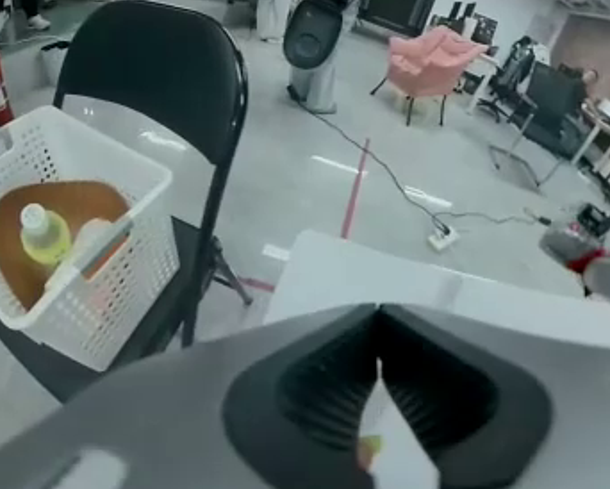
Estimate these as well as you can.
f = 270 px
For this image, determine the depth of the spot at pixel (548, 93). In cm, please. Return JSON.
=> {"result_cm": 139.2}
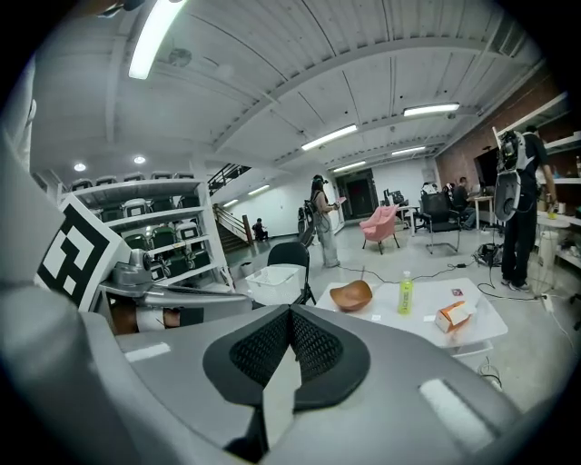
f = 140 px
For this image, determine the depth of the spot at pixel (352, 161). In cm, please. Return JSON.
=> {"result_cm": 449.0}
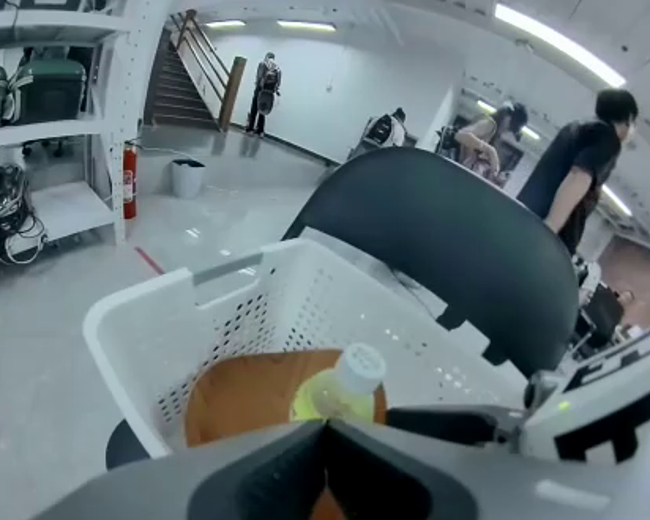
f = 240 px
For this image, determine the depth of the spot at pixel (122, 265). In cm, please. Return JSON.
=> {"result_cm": 90.5}
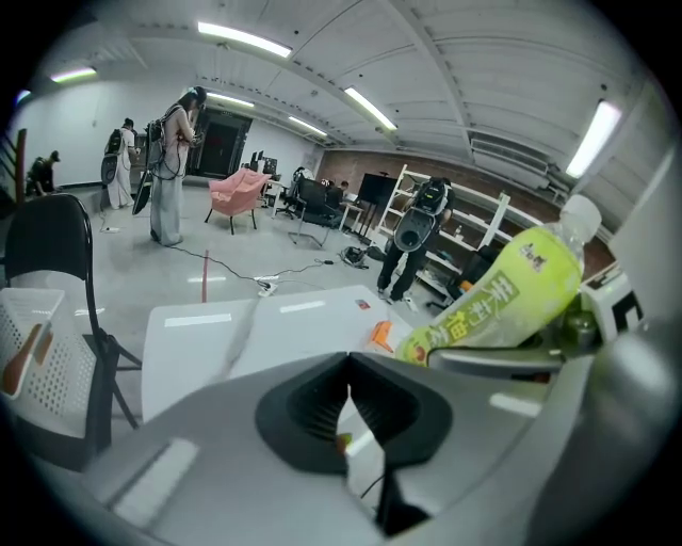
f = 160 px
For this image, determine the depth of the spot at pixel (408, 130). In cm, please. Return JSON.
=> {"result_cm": 265.1}
